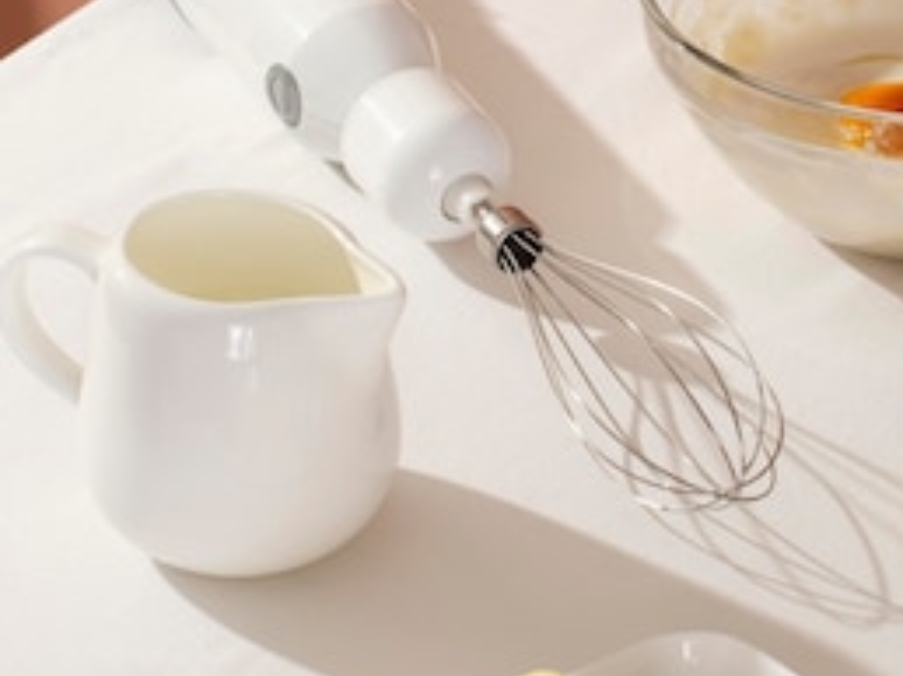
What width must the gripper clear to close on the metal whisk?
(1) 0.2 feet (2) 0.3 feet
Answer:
1
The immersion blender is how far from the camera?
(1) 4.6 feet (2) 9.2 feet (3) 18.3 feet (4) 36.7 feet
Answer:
1
